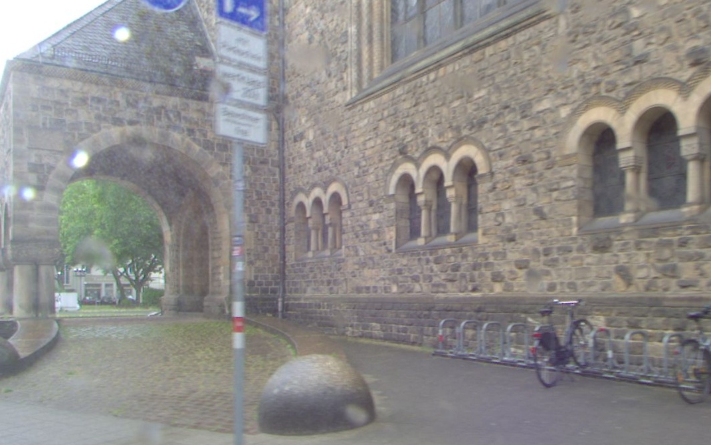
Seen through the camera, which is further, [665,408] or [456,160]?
[456,160]

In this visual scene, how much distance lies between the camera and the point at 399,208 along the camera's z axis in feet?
49.6

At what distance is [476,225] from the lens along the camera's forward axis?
1326 centimetres

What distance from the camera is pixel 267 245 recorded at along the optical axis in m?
19.9

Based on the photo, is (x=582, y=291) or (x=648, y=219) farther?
(x=582, y=291)

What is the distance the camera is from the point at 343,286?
1692 centimetres

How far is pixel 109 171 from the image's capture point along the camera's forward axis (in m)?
23.7

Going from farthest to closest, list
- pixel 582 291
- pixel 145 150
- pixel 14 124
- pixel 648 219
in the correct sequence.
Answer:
1. pixel 145 150
2. pixel 14 124
3. pixel 582 291
4. pixel 648 219

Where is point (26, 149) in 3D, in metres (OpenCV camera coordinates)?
(-8.06, -1.67, 16.95)

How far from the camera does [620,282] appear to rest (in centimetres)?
962

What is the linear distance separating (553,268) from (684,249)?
245 centimetres

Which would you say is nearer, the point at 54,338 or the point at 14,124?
the point at 54,338

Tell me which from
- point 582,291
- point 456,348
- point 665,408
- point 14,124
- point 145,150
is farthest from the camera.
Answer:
point 145,150

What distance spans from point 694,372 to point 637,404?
28.4 inches

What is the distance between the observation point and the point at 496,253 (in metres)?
12.0

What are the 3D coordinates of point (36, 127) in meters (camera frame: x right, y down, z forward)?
(-7.86, -2.22, 17.09)

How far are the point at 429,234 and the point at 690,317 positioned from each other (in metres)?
7.32

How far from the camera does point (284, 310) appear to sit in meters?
19.5

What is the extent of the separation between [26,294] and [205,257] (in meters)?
7.36

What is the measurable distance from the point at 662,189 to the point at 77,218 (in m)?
70.0

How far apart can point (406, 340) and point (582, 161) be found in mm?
5640

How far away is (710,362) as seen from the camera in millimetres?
7239

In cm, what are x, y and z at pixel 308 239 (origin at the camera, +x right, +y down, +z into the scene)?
(-137, 50, 1974)
